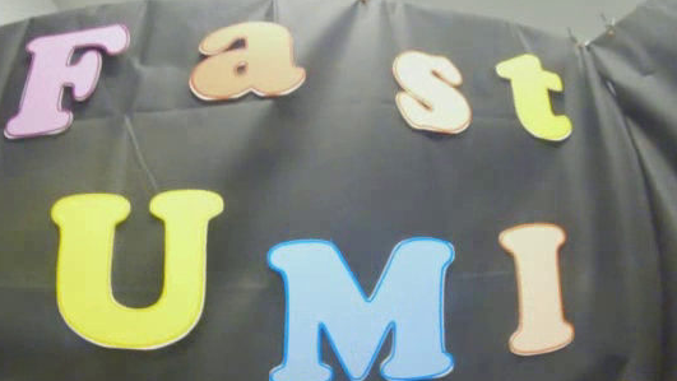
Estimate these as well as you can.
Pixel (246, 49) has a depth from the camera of 93 centimetres.
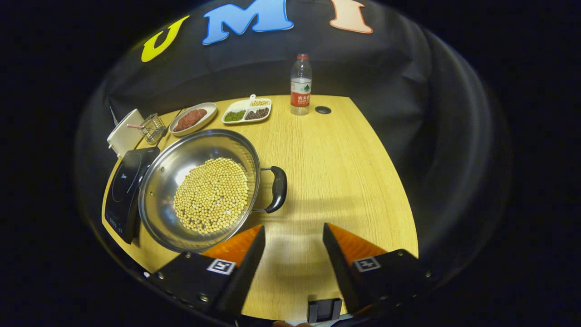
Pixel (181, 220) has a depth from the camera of 21 centimetres.
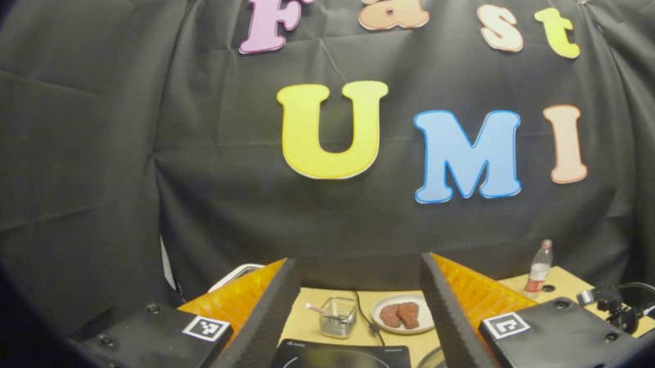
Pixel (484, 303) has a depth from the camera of 9 centimetres.
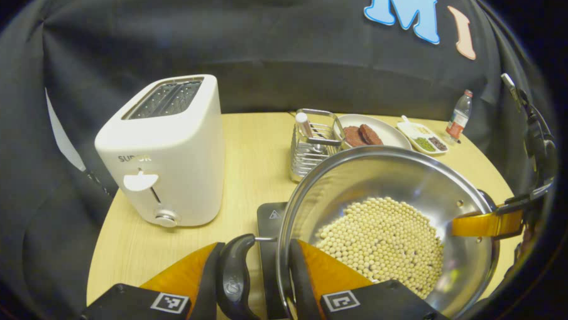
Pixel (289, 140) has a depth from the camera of 49 centimetres.
